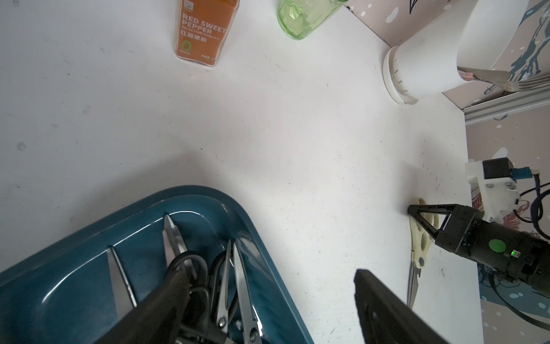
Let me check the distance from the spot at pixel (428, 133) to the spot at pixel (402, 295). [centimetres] Close to 34.7 cm.
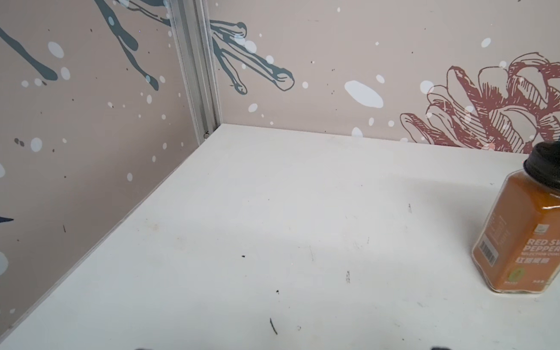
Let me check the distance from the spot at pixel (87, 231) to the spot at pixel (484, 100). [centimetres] Close to 55.7 cm.
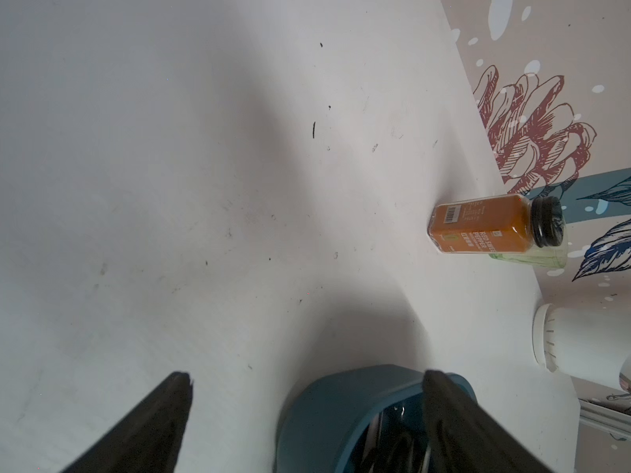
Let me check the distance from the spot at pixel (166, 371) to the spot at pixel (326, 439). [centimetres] Close to 9.3 cm.
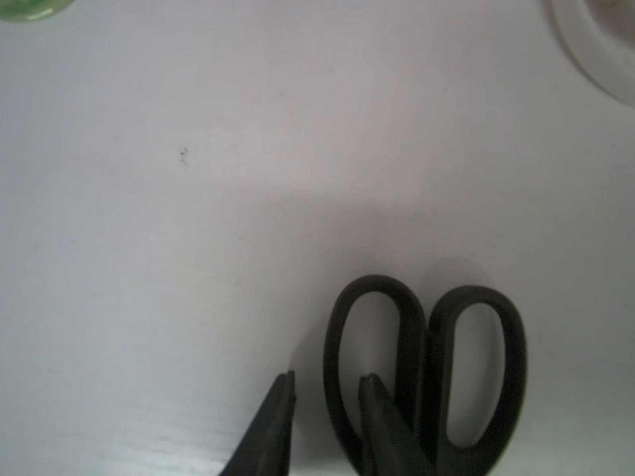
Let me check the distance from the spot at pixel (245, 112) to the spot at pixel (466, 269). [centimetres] Close to 10.2 cm.
